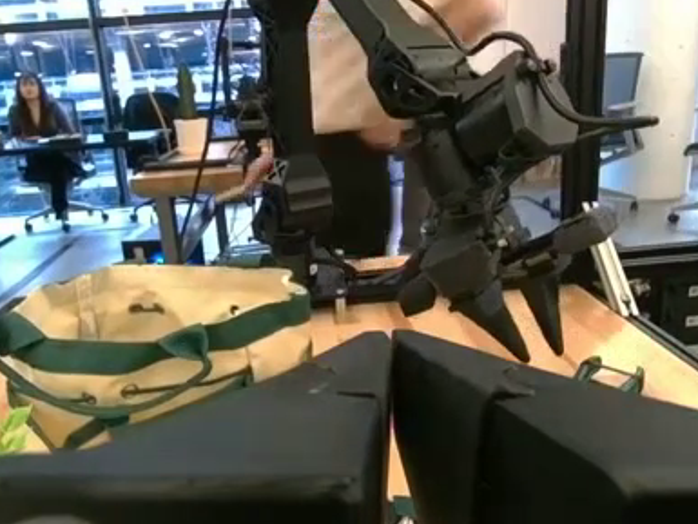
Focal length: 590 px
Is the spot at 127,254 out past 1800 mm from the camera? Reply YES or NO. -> YES
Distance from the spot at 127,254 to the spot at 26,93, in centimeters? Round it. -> 220 cm
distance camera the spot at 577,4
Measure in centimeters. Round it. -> 68 cm
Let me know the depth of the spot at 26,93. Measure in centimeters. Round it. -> 401 cm
